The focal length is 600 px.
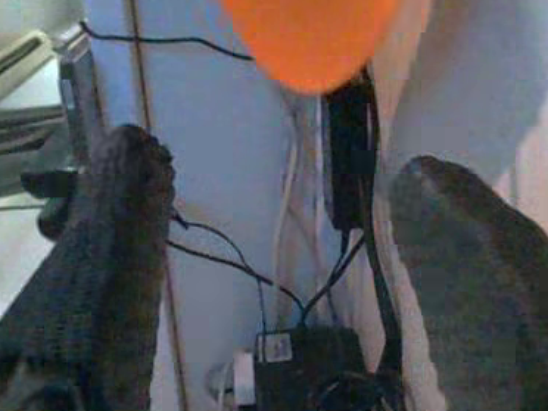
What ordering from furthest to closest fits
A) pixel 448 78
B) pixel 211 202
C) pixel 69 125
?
pixel 211 202 → pixel 69 125 → pixel 448 78

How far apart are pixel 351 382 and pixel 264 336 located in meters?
0.140

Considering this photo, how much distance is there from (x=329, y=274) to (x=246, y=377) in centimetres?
13.1

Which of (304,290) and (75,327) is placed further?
(304,290)

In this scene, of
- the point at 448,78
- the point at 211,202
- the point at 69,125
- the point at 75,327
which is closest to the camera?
the point at 75,327

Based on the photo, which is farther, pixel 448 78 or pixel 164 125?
pixel 164 125

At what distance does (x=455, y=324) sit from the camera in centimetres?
8.5

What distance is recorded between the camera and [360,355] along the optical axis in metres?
0.586

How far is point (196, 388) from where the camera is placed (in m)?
0.708

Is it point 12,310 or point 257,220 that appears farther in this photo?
point 257,220

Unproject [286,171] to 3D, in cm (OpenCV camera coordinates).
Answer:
(1.1, -3.3, 57.2)

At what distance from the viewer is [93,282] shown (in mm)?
65

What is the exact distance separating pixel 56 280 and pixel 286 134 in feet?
1.634

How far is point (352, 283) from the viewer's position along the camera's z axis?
59.8 cm

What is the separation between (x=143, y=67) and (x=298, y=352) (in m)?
0.314

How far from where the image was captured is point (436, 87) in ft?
1.060

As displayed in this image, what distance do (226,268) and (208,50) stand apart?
0.232 meters

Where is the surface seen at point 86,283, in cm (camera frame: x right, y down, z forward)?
(-2.1, 0.9, 6.5)

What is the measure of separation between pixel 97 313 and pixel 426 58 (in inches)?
12.13

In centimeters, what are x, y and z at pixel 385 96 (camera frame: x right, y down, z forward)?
(8.3, -8.2, 43.8)

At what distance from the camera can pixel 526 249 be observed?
0.076 m

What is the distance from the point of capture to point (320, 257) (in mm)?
615

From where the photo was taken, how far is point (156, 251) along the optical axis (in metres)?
0.086
